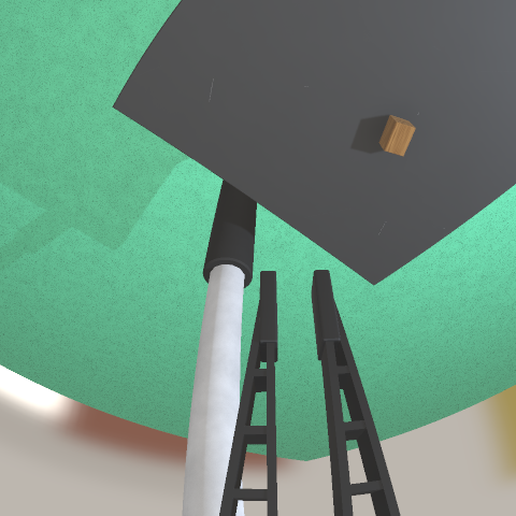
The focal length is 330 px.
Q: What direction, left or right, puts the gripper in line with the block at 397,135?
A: Right
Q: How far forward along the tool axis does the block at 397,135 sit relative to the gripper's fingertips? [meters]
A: 0.287 m
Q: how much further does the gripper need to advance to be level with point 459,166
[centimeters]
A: 31.3 cm
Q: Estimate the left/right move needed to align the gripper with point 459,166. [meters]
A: Right 0.282 m
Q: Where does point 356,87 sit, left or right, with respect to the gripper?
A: Right
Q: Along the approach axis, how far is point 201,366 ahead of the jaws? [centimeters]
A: 9.4 cm
